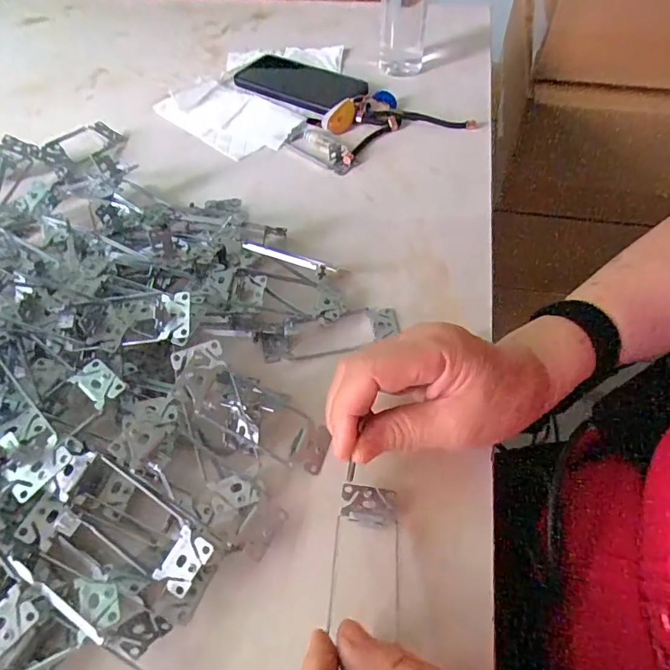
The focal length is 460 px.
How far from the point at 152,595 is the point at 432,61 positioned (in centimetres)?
63.8

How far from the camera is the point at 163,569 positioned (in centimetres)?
25.0

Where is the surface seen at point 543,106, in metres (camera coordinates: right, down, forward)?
(0.308, -0.338, 0.682)

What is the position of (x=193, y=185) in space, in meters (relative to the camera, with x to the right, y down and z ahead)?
(-0.147, -0.156, 0.481)

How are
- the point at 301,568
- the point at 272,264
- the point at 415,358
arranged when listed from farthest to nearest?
the point at 272,264 > the point at 301,568 > the point at 415,358

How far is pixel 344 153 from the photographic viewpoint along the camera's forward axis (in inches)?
19.29

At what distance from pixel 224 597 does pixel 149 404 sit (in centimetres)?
12.2

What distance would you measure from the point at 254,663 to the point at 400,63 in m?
0.642

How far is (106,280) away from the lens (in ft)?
1.133

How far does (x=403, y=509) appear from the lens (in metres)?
0.283

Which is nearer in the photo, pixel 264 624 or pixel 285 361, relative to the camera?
pixel 264 624

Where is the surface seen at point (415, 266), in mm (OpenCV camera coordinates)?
(70, -59, 402)

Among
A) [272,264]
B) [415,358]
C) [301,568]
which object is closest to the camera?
[415,358]

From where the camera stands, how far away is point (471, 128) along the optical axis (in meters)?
0.515

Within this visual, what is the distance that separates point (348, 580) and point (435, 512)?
0.217 feet

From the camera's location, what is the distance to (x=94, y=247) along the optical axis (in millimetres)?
377

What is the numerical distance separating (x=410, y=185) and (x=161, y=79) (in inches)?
15.10

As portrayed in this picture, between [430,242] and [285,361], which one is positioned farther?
[430,242]

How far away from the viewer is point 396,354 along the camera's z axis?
0.247m

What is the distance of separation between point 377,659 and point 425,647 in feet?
0.182

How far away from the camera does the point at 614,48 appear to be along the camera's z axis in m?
0.691

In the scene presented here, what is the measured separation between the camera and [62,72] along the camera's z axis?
0.640 meters
